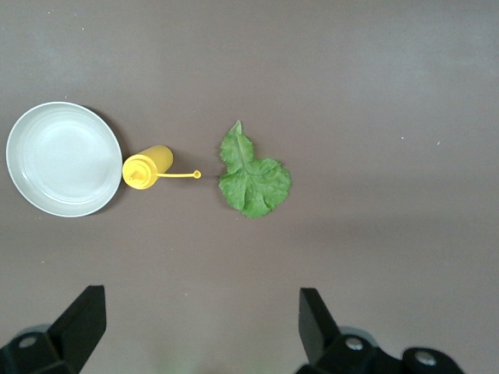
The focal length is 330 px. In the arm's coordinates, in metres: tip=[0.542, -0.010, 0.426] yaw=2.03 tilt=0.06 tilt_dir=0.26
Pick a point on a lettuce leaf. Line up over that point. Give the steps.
Lettuce leaf: at (254, 186)
Going straight down, the gripper lands at: (221, 165)
Gap right in the picture ≈ 0.057 m
Gap up in the picture ≈ -0.035 m
Picture right, in the arm's axes = (cos(yaw), sin(yaw)) = (cos(2.03), sin(2.03)) = (-0.443, 0.896)
Picture up, in the arm's axes = (-sin(yaw), cos(yaw)) = (-0.896, -0.443)
Move = gap right × picture right + gap up × picture up = 0.057 × (-0.443, 0.896) + (-0.035) × (-0.896, -0.443) = (0.006, 0.067) m
New position = tip + move = (0.542, -0.010) + (0.006, 0.067) = (0.548, 0.057) m
Length of the move = √(0.006² + 0.067²) = 0.067 m
Lined up to begin with (within 0.02 m)? 0.067 ≥ 0.02, so no
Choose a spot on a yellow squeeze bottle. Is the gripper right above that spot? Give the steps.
Yellow squeeze bottle: at (148, 165)
Going straight down, the gripper lands at: (221, 165)
Gap right in the picture ≈ -0.093 m
Gap up in the picture ≈ 0.025 m
Picture right, in the arm's axes = (cos(yaw), sin(yaw)) = (cos(2.03), sin(2.03)) = (-0.443, 0.896)
Picture up, in the arm's axes = (-sin(yaw), cos(yaw)) = (-0.896, -0.443)
Move = gap right × picture right + gap up × picture up = -0.093 × (-0.443, 0.896) + 0.025 × (-0.896, -0.443) = (0.019, -0.094) m
New position = tip + move = (0.542, -0.010) + (0.019, -0.094) = (0.561, -0.104) m
Length of the move = √(0.019² + (-0.094)²) = 0.096 m
Lined up (within 0.02 m)? 0.096 ≥ 0.02, so no
